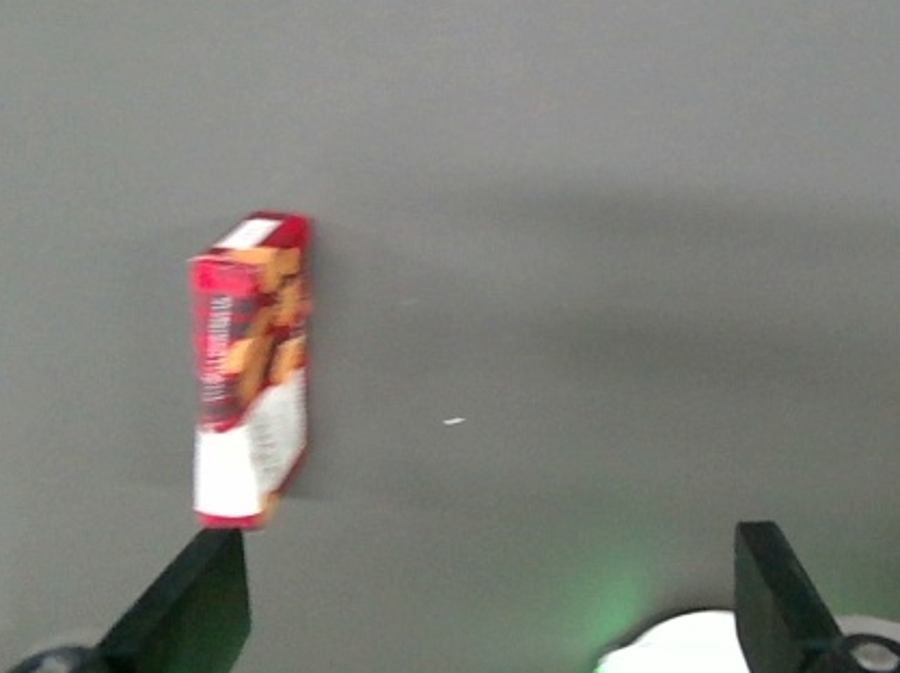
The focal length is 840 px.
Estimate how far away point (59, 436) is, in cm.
69.8
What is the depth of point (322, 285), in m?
0.641
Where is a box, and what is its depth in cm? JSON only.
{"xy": [249, 285], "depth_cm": 53.3}
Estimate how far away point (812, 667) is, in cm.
10.5
